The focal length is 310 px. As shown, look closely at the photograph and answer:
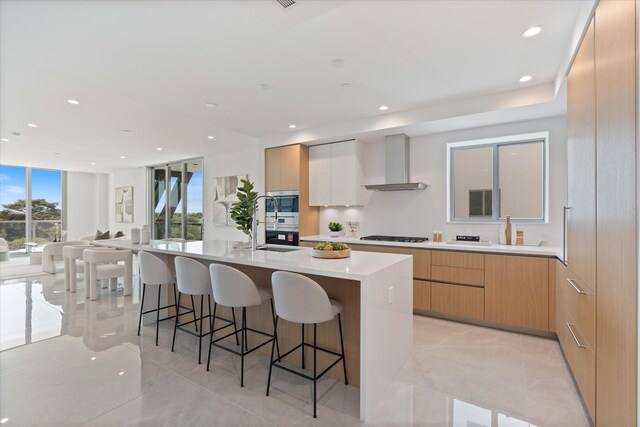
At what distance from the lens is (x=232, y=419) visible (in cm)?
190

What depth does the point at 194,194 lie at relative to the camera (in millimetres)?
7715

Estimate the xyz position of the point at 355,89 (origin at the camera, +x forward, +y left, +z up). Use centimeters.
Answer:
(331, -38, 133)

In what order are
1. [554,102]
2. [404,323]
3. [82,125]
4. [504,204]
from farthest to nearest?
[82,125]
[504,204]
[554,102]
[404,323]

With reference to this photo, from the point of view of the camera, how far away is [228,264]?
3.14 meters

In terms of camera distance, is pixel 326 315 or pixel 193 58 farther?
pixel 193 58

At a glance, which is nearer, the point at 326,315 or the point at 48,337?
the point at 326,315

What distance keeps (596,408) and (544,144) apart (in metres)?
3.01

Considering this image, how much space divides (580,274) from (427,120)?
2381 millimetres

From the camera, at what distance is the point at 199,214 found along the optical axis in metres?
7.55

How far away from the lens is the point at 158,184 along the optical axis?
8719 millimetres

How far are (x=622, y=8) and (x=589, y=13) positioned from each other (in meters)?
0.70

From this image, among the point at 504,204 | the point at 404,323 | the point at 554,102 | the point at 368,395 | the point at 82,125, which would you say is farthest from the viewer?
the point at 82,125

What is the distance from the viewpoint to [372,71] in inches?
114

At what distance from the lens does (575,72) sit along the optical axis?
2.19m

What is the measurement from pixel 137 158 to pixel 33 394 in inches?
257

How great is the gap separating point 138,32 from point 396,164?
10.9 ft

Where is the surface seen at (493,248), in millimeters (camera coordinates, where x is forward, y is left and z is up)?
(3420, -1924, -388)

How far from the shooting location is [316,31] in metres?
2.26

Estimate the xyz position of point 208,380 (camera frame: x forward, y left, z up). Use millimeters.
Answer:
(2354, 851, -1274)

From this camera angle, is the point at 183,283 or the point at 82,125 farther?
the point at 82,125

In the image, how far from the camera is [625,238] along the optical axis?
1313 mm

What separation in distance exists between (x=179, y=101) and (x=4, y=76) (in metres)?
1.54
